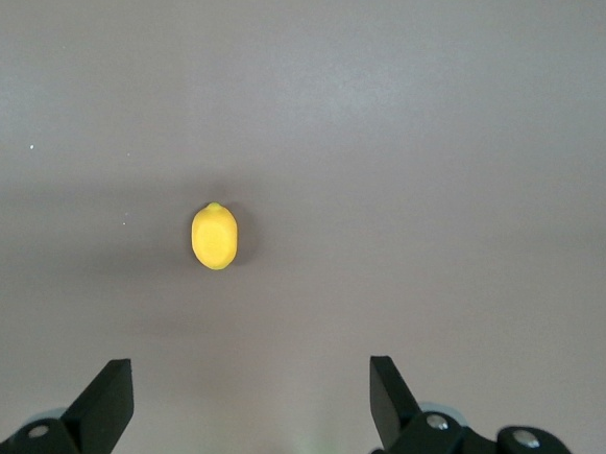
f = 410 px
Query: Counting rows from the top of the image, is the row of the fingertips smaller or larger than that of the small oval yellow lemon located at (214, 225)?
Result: The row number is larger for the fingertips.
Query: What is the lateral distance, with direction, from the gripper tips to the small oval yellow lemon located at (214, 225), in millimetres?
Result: 67 millimetres left, approximately.
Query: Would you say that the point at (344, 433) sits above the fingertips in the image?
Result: No.
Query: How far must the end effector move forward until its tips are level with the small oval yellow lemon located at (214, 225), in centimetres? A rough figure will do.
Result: Roughly 35 centimetres.
